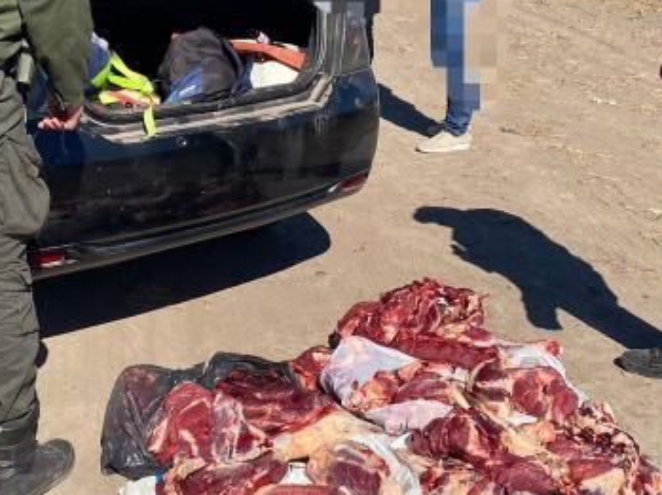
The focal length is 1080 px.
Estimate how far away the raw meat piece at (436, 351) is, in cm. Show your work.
Opposite edges: (393, 339), (490, 360)
Real span ~ 33.0 cm
Span in pixels = sqrt((490 - 393)**2 + (360 - 339)**2) = 99 px
Depth = focal length * real span / span in pixels = 1080 * 33.0 / 99 = 360.0 cm
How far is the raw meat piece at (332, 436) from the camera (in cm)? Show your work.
Opposite edges: (273, 451), (366, 420)
Real span ~ 28.1 cm
Span in pixels = sqrt((366 - 273)**2 + (451 - 420)**2) = 98 px
Depth = focal length * real span / span in pixels = 1080 * 28.1 / 98 = 309.7 cm
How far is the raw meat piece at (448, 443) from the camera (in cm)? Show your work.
Opposite edges: (410, 435), (500, 454)
Real span ~ 26.7 cm
Span in pixels = sqrt((500 - 410)**2 + (454 - 435)**2) = 92 px
Depth = focal length * real span / span in pixels = 1080 * 26.7 / 92 = 313.4 cm
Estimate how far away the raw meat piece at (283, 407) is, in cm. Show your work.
Opposite edges: (216, 385), (335, 410)
Real span ~ 37.4 cm
Span in pixels = sqrt((335 - 216)**2 + (410 - 385)**2) = 122 px
Depth = focal length * real span / span in pixels = 1080 * 37.4 / 122 = 331.1 cm
